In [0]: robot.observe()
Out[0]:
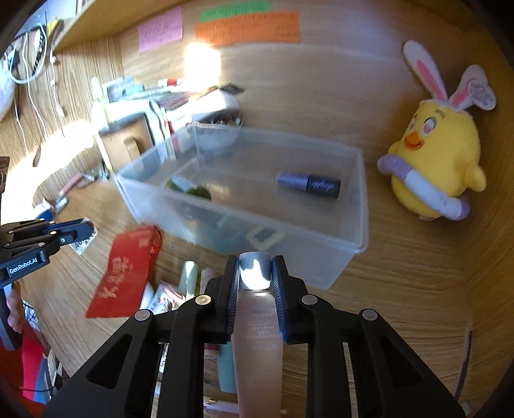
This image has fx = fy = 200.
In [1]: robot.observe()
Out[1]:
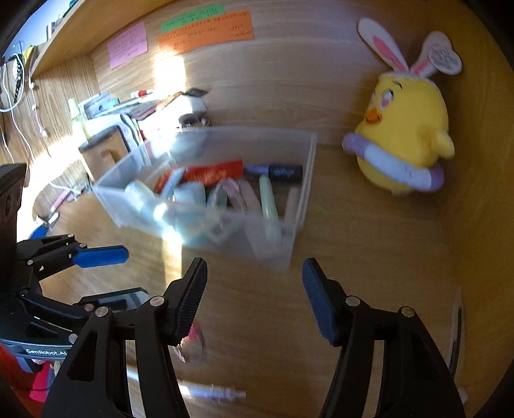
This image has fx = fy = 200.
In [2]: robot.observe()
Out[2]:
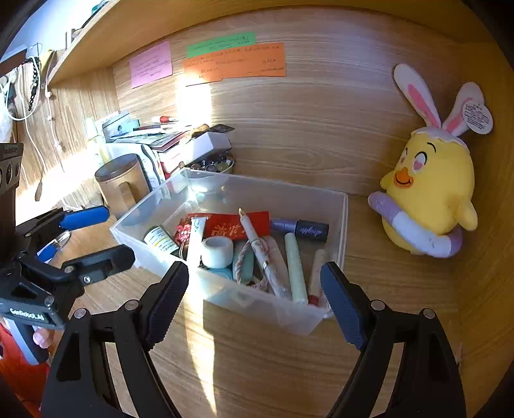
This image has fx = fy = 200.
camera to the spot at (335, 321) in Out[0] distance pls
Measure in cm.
6.3 centimeters
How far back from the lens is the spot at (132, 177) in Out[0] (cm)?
21.0 centimeters
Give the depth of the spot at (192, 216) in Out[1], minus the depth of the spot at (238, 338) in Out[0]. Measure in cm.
7.0 centimeters
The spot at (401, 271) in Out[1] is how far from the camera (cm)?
16.0 centimeters
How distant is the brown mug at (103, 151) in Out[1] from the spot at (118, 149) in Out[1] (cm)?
3.1 centimeters
